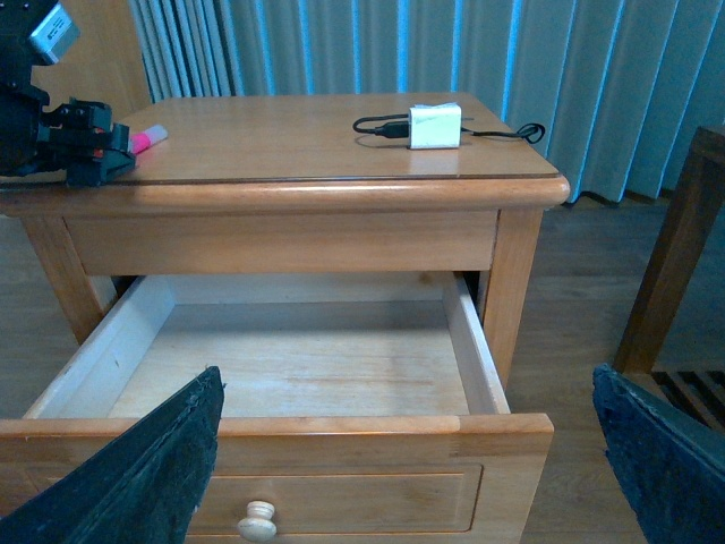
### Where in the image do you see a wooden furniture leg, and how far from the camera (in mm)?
(x=680, y=251), 682 millimeters

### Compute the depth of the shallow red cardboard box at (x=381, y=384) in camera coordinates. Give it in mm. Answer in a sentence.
I'd need a view that shows the shallow red cardboard box, and this one doesn't.

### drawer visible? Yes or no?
yes

